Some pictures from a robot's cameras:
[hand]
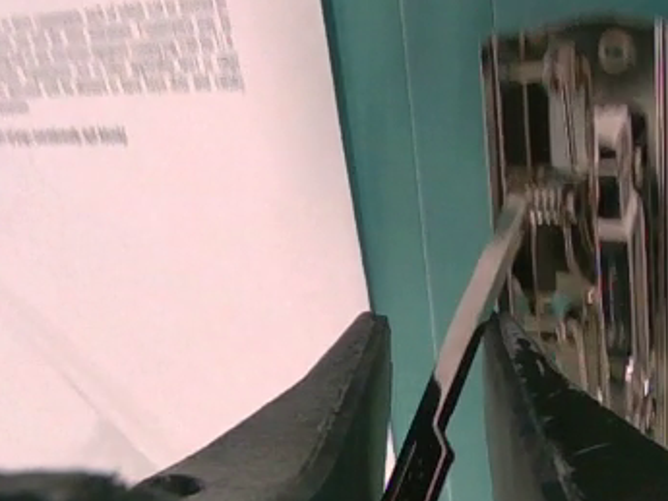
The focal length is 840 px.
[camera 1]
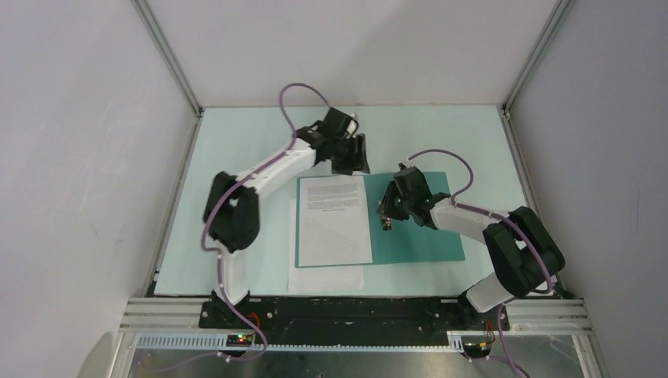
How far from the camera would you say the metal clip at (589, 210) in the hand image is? 14.8 cm
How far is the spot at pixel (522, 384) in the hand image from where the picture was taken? 10.4 cm
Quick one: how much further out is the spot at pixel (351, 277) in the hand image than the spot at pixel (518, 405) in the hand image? 9.5 cm
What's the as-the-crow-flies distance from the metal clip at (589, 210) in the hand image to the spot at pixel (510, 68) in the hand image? 3.0 cm
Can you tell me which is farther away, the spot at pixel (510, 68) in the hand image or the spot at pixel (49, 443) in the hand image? the spot at pixel (49, 443) in the hand image
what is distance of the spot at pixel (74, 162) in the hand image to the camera 23.6 cm
